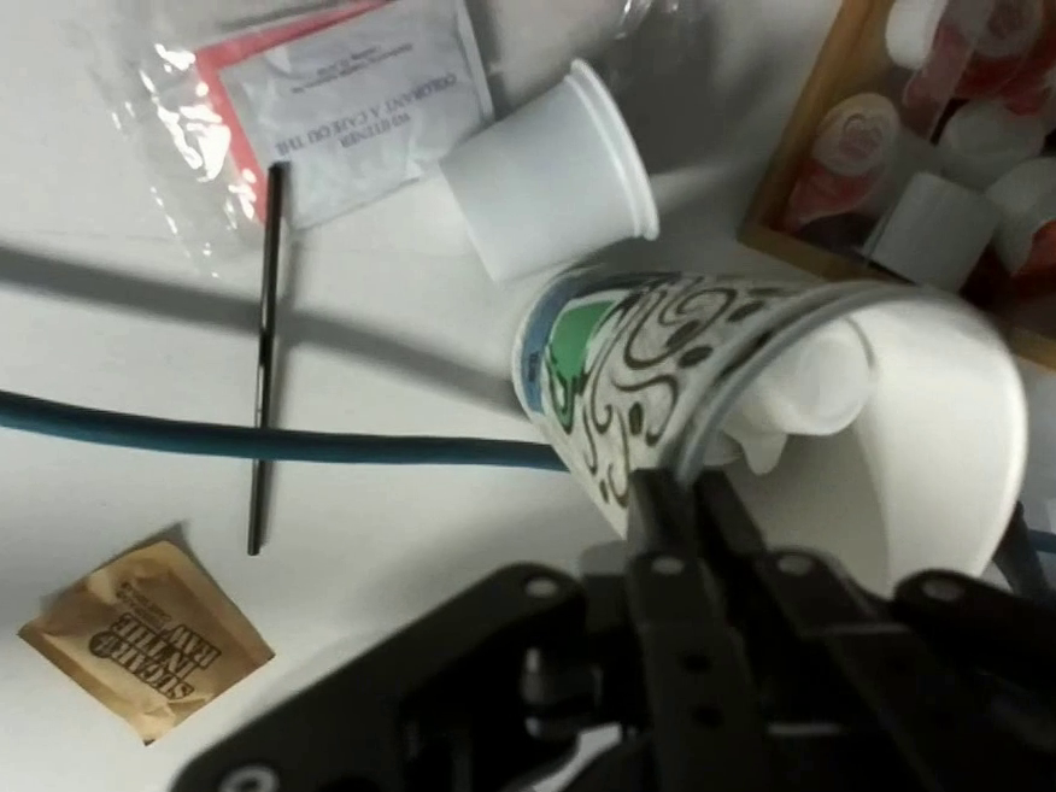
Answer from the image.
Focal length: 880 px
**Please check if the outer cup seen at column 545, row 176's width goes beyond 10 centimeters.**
nope

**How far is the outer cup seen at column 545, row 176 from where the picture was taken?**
21.7 centimeters

